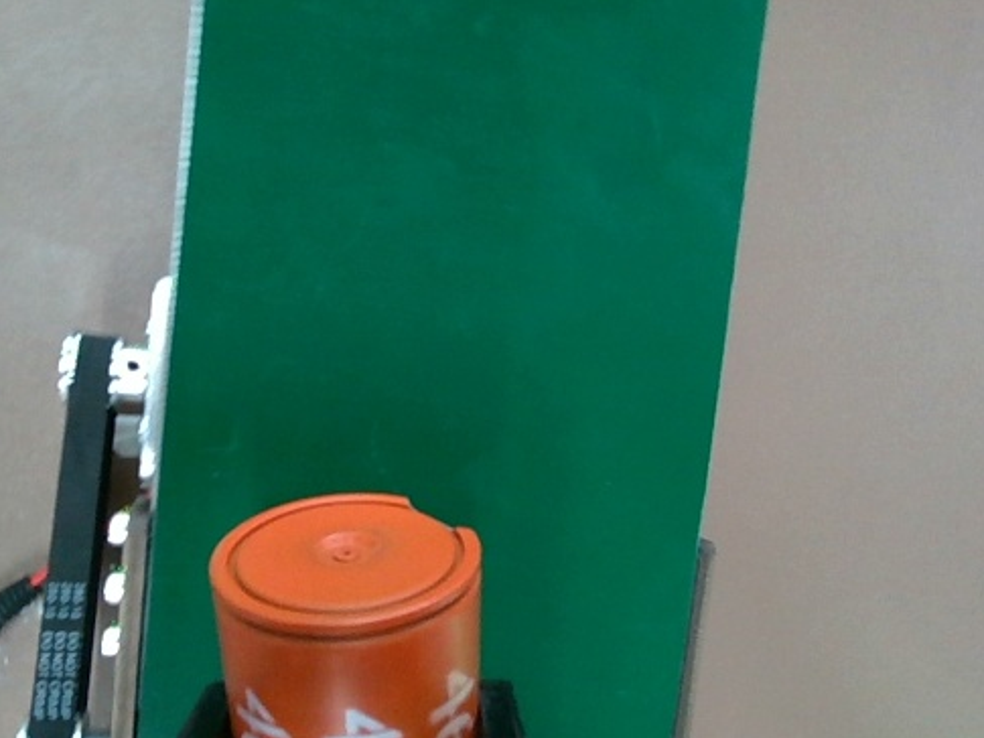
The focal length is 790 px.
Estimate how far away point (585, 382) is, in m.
0.21
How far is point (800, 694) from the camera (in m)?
0.32
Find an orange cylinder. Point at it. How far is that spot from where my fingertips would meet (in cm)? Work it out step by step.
Where the fingertips would meet: pixel (361, 723), depth ~ 16.4 cm
Orange cylinder: pixel (347, 595), depth ~ 12.3 cm
Ahead = object depth - fingertip depth = 12.3 - 16.4 = -4.1 cm
Right of the fingertips ~ 0.1 cm
Down from the fingertips ~ -3.6 cm
Straight-line distance = sqrt(ahead**2 + right**2 + down**2) = sqrt((-4.1)**2 + 0.1**2 + (-3.6)**2) = 5.5 cm
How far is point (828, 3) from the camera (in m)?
0.30
